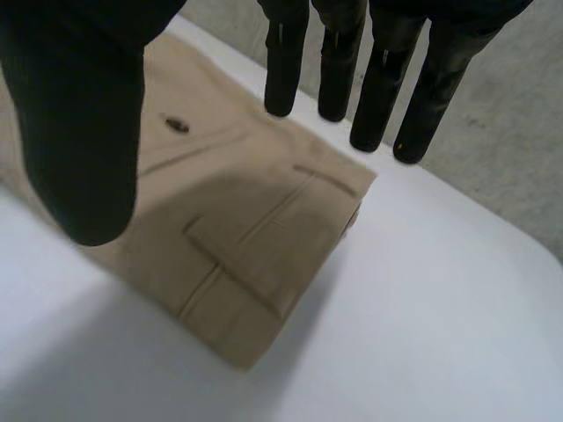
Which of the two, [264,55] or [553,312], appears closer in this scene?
[553,312]

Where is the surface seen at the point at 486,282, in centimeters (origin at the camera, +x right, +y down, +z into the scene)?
(24.6, 8.8, 40.5)

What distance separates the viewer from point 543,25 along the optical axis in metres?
0.500

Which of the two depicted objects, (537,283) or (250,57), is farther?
(250,57)

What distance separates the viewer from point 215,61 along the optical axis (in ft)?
1.908

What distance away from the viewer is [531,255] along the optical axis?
1.754 feet

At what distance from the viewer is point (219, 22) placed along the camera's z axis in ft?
2.208

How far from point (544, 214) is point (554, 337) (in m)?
0.286

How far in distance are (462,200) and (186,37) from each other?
55.9 cm

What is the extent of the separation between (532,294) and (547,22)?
0.389 metres

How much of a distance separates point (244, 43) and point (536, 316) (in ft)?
2.094

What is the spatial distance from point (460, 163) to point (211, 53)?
47.9cm

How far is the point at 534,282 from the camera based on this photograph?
1.527 ft

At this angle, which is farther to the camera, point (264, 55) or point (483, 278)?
point (264, 55)

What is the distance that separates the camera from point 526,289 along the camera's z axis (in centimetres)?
43.9

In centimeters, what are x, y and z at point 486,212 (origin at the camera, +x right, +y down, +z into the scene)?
(35.8, 0.7, 59.3)

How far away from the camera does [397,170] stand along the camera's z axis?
1.852 ft

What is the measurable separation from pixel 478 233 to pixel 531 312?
0.139 metres

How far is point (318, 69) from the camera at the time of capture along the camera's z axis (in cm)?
63.8

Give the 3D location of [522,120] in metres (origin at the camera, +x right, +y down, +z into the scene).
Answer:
(0.392, -0.140, 0.550)

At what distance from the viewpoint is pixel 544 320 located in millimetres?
403
